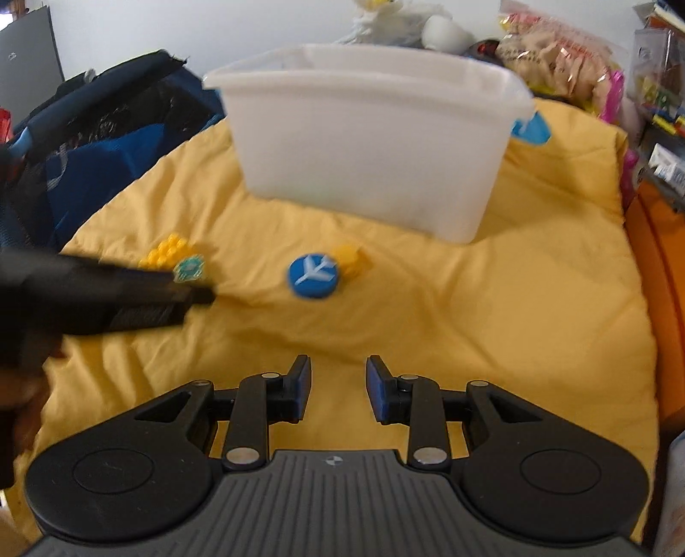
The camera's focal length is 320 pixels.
Input: For a two-finger grasp, how wide is the blue disc located at (312, 273)? A rough figure will do.
Output: 4 centimetres.
Input: Along the viewing direction, how far away is the blue disc located at (312, 273)? A rough figure will do.
Output: 22 centimetres.
